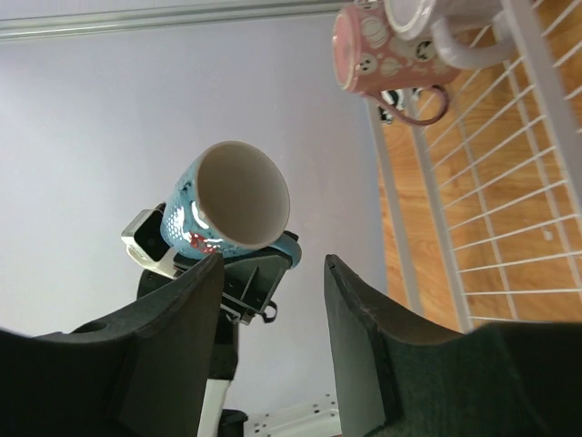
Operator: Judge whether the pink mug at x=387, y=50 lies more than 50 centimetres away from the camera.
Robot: No
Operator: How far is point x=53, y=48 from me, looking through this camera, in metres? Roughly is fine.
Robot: 0.77 metres
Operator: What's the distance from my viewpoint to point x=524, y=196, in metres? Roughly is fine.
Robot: 0.33 metres
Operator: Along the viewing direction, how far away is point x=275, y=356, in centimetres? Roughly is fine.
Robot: 89 centimetres
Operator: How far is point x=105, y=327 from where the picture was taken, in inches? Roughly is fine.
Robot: 3 inches
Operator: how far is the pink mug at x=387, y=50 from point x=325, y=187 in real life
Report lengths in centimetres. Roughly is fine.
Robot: 53 centimetres
